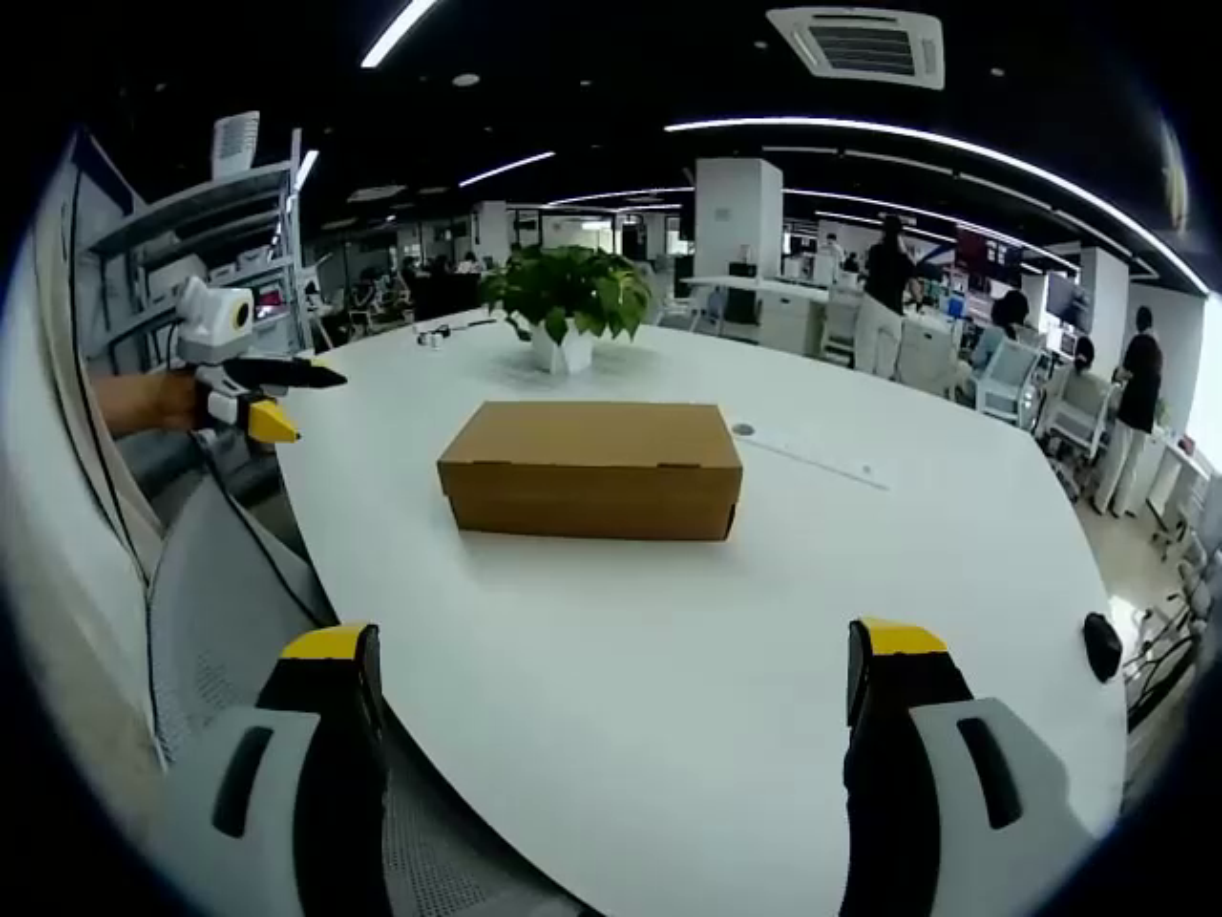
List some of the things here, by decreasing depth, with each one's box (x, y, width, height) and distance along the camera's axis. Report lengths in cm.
white desk: [684, 275, 145, 80], 287.6 cm
white office chair: [821, 287, 40, 80], 258.5 cm
white office chair: [897, 321, 60, 76], 209.9 cm
green potted plant: [479, 246, 172, 127], 77.0 cm
brown cardboard box: [437, 401, 306, 140], 36.5 cm
white desk: [279, 325, 846, 592], 22.7 cm

